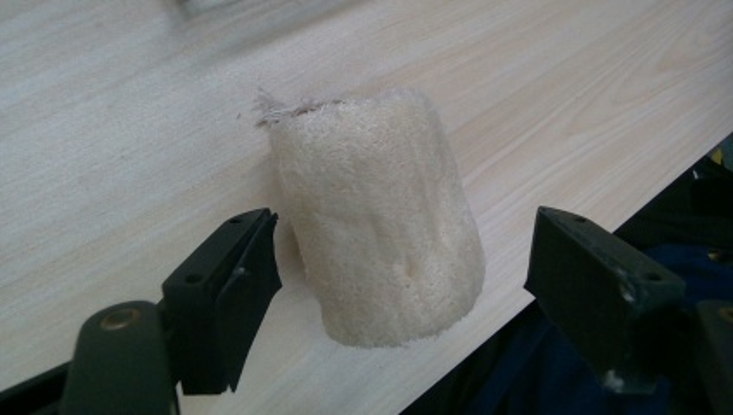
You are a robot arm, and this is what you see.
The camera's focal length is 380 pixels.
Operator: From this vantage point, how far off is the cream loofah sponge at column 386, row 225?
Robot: 11.3 cm.
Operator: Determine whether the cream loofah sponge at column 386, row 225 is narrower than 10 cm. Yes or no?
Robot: Yes.
